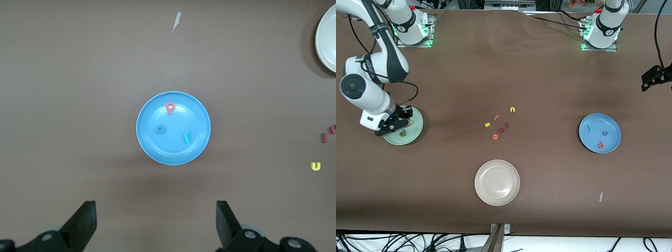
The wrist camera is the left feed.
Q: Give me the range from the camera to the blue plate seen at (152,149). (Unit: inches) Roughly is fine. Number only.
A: 22
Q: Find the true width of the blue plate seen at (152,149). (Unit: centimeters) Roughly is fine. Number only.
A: 20
